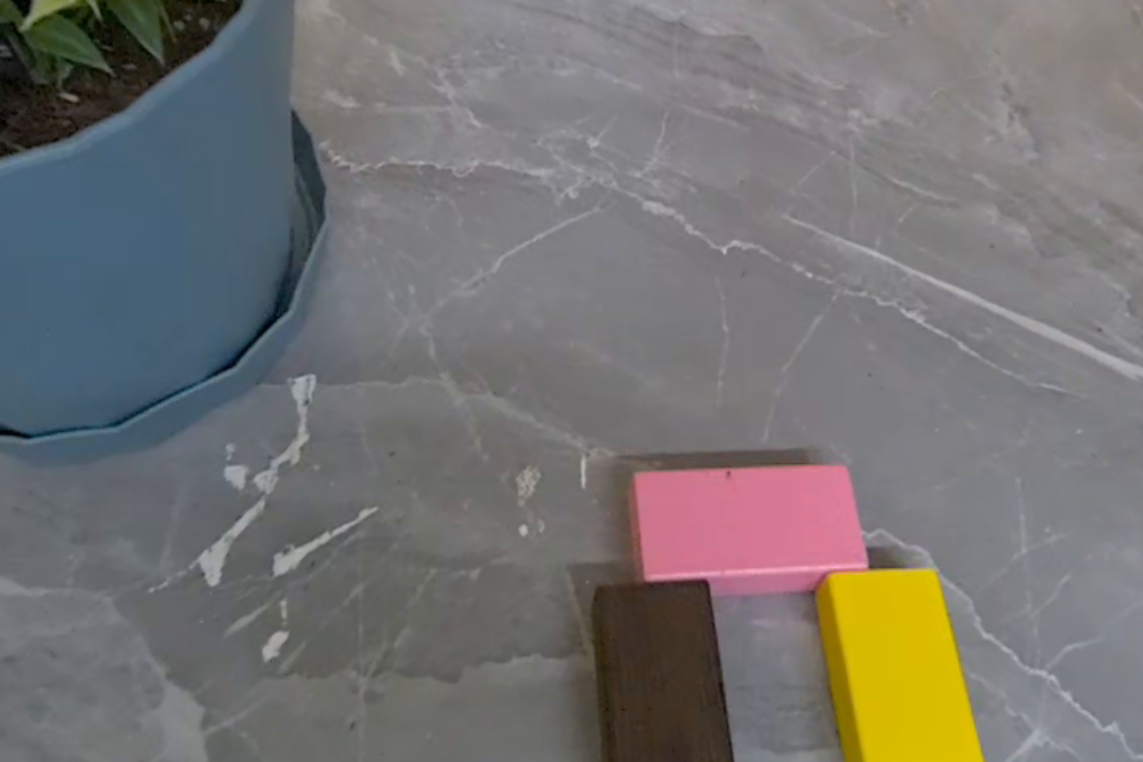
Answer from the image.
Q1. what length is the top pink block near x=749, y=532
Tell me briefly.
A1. Roughly 6.0cm at its longest.

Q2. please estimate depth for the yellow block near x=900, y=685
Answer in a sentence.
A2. The camera is 26.2cm from the yellow block near x=900, y=685.

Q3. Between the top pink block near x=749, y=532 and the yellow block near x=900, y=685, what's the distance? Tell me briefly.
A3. Just about 5.0cm.

